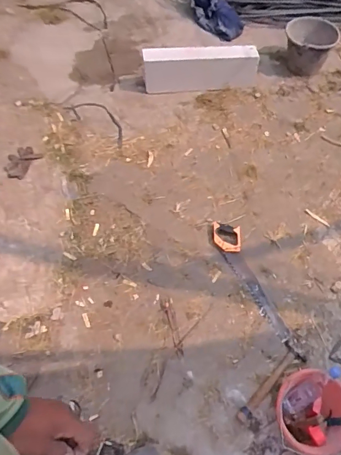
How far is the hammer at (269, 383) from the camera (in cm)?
134.9
